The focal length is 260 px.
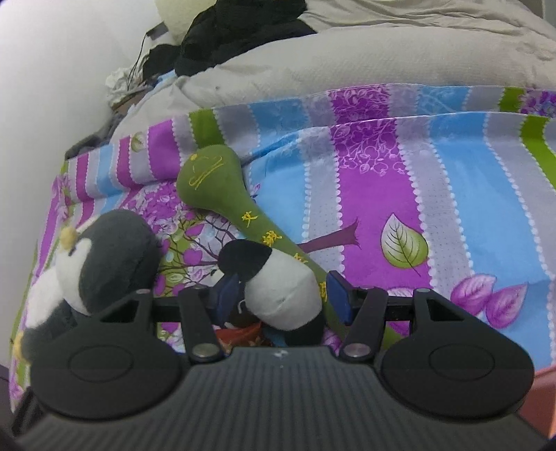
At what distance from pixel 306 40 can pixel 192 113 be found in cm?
24.9

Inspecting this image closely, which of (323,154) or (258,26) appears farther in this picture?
(258,26)

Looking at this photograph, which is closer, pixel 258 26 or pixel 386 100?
pixel 386 100

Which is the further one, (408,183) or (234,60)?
(234,60)

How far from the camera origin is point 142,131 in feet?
1.43

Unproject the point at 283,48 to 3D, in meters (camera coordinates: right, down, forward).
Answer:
(0.004, -0.320, 0.414)

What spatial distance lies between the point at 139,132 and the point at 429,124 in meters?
0.50

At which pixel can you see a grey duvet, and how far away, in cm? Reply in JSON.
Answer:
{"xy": [347, 59], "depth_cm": 31.6}

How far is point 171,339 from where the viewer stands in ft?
0.80

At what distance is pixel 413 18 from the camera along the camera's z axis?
423 mm

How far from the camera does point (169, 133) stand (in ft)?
1.34

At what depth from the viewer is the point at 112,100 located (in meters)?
1.32

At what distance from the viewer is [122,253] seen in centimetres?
25.2

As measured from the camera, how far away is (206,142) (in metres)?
0.41

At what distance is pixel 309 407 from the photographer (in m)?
0.04

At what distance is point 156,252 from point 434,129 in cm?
38.2

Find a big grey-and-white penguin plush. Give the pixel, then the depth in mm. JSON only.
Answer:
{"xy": [100, 266], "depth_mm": 237}

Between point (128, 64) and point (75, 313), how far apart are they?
6.353 ft

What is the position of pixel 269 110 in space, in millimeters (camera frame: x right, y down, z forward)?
(-18, -159, 360)
